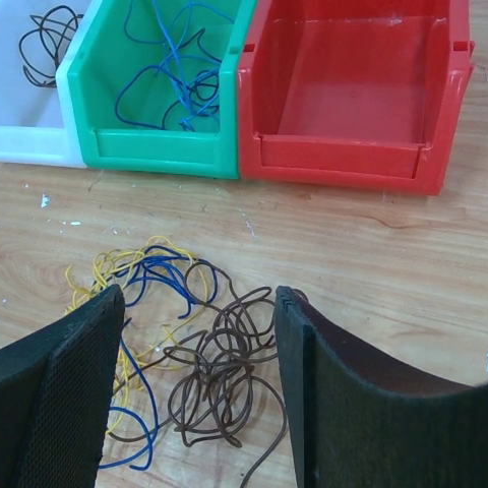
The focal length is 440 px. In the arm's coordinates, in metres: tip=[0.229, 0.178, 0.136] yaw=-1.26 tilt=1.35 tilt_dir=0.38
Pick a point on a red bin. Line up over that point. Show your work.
Red bin: pixel (355, 76)
Going straight down, the gripper lands at: (266, 370)
Gap right in the picture ≈ 0.079 m
Gap up in the picture ≈ 0.209 m
Picture right, in the arm's axes = (cos(yaw), sin(yaw)) = (cos(-1.26), sin(-1.26)) = (0.306, -0.952)
Picture up, in the arm's axes = (-sin(yaw), cos(yaw)) = (0.952, 0.306)
Move = gap right * picture right + gap up * picture up = 0.079 * (0.306, -0.952) + 0.209 * (0.952, 0.306) = (0.223, -0.011) m
Target = tip + move = (0.229, 0.178) + (0.223, -0.011) = (0.452, 0.167) m
Distance to move = sqrt(0.223^2 + (-0.011)^2) = 0.223 m
Lined up already (within 0.02 m)? 0.223 >= 0.02, so no
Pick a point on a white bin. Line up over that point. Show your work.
White bin: pixel (16, 129)
Going straight down, the gripper lands at: (266, 370)
Gap right in the picture ≈ -0.180 m
Gap up in the picture ≈ 0.182 m
Picture right, in the arm's axes = (cos(yaw), sin(yaw)) = (cos(-1.26), sin(-1.26)) = (0.306, -0.952)
Picture up, in the arm's axes = (-sin(yaw), cos(yaw)) = (0.952, 0.306)
Move = gap right * picture right + gap up * picture up = -0.180 * (0.306, -0.952) + 0.182 * (0.952, 0.306) = (0.118, 0.227) m
Target = tip + move = (0.229, 0.178) + (0.118, 0.227) = (0.347, 0.405) m
Distance to move = sqrt(0.118^2 + 0.227^2) = 0.256 m
Lined up already (within 0.02 m)? 0.256 >= 0.02, so no
